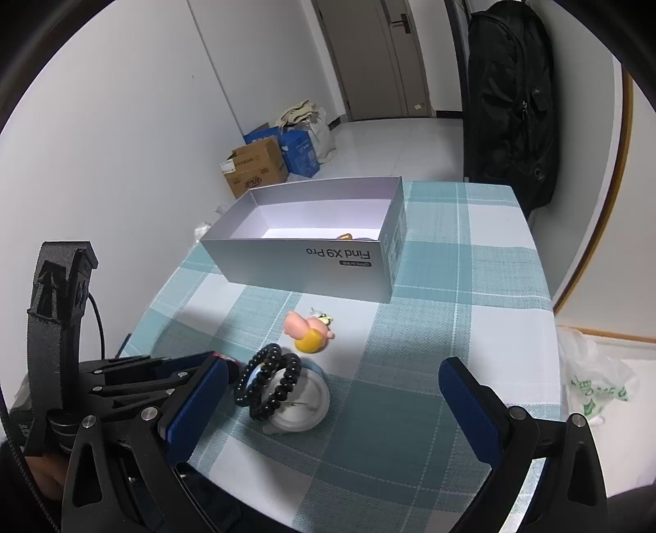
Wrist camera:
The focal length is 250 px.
The scene depth at pixel x=135, y=164 is 67.9 cm.
Measured from the camera, pixel x=282, y=173 is 111.8 cm away.
The depth of pixel x=129, y=379 is 13.4 cm.
Between pixel x=345, y=352 and pixel x=175, y=397, the lens is nearest to pixel x=175, y=397.
In this image, the depth of pixel x=276, y=115 is roughly 137.6 cm.
The segment joining pixel x=509, y=402 and pixel x=282, y=173 has a length of 122.6 cm.
